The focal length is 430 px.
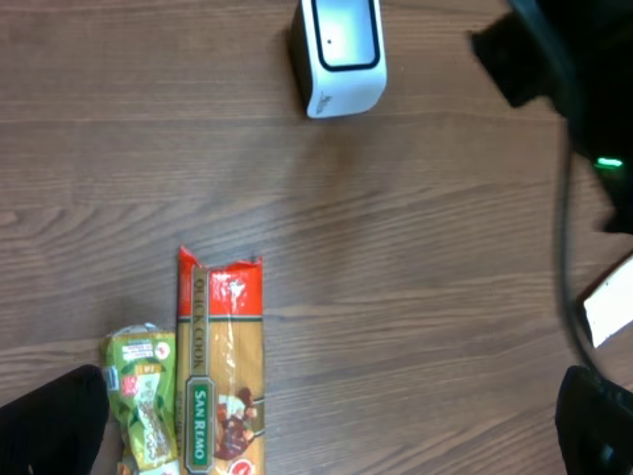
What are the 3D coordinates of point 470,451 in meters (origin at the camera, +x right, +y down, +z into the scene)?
(0.173, 0.241, 0.473)

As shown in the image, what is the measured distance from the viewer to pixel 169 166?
0.446 m

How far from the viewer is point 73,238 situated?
16.01 inches

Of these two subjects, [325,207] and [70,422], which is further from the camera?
[325,207]

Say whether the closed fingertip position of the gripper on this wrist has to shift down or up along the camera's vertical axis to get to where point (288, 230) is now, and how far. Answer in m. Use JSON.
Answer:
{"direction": "up", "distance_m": 0.042}

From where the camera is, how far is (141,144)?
44.2 cm

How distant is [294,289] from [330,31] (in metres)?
0.273

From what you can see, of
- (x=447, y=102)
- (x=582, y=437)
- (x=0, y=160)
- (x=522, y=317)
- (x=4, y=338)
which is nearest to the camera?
(x=582, y=437)

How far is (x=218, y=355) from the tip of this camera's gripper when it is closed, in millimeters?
310

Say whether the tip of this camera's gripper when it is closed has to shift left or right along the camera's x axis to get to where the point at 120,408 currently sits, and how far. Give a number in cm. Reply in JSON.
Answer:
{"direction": "left", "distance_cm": 15.9}

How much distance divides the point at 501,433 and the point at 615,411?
1.596 ft

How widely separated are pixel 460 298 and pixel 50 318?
0.431m

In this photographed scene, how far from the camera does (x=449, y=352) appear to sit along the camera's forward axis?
49.1 centimetres

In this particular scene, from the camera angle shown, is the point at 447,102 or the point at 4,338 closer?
the point at 4,338

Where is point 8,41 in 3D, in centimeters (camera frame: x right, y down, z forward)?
(-30.5, -19.4, 42.7)

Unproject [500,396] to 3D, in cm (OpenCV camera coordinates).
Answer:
(21.7, 18.8, 49.8)

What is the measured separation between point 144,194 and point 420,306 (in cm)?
32.3

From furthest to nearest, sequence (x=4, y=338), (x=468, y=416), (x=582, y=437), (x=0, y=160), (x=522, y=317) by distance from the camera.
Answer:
1. (x=522, y=317)
2. (x=468, y=416)
3. (x=0, y=160)
4. (x=4, y=338)
5. (x=582, y=437)

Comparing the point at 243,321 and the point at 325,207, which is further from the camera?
the point at 325,207

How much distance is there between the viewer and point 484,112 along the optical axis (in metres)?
0.579

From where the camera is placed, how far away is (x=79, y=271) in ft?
1.321

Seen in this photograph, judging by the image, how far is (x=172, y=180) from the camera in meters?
0.444

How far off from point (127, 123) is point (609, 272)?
642 millimetres

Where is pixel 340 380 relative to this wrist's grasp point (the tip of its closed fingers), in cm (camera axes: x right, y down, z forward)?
(2.5, 11.7, 35.5)

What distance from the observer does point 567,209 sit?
23.07 inches

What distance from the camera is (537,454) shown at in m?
0.496

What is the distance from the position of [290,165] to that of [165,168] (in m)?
0.133
